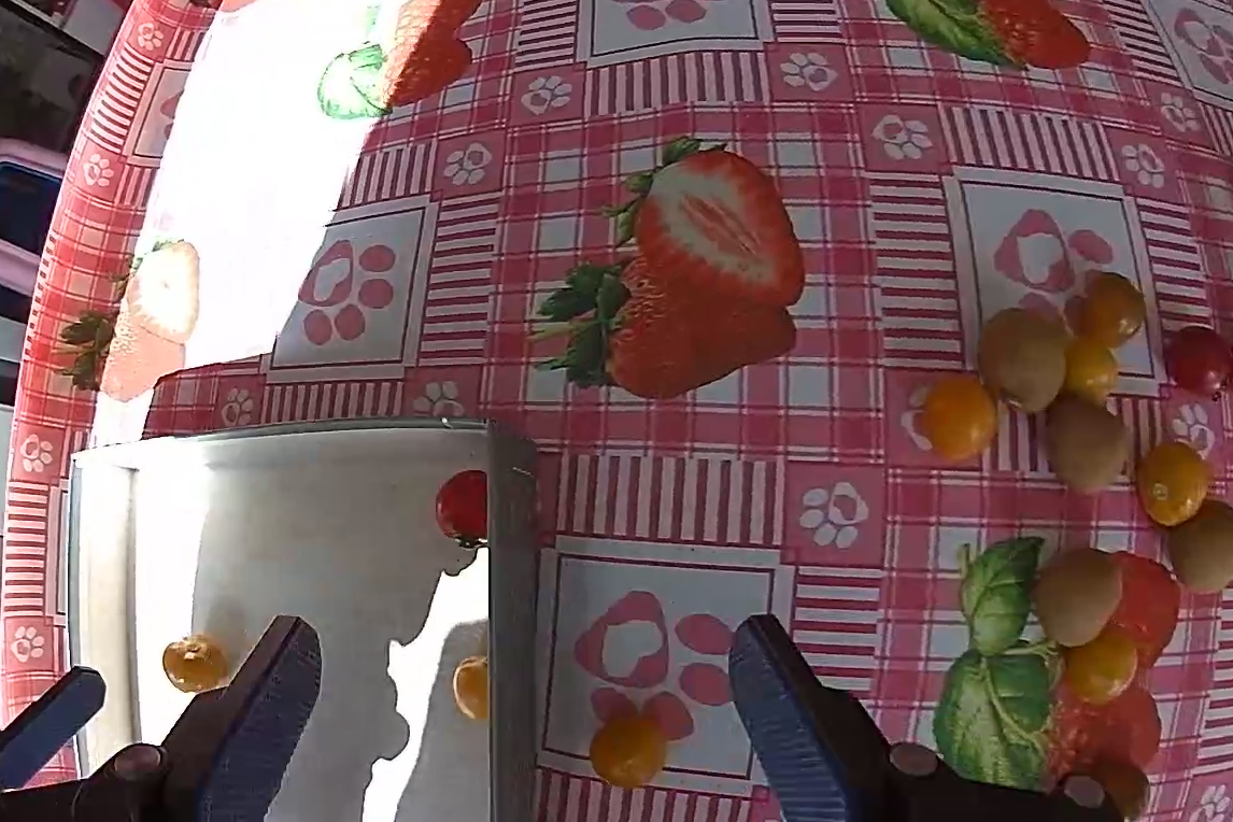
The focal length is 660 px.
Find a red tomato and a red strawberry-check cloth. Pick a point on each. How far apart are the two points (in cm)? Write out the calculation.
Red tomato: pixel (464, 494), depth ≈ 20.0 cm
Red strawberry-check cloth: pixel (560, 47), depth ≈ 22.3 cm
Offset across the image ≈ 17.4 cm
Depth offset = 22.3 - 20.0 = 2.3 cm
Total distance = sqrt(offset across the image^2 + depth offset^2) = sqrt(17.4^2 + 2.3^2) = 17.6 cm
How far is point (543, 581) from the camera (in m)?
0.198
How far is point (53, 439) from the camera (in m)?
0.264
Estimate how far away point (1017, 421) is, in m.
0.149
